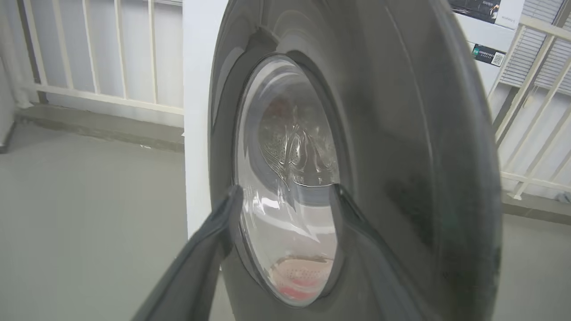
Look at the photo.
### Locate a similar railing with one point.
(88, 53)

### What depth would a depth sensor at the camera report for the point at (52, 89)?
1148 mm

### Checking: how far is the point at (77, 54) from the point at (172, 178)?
840 mm

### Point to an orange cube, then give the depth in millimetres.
not in frame

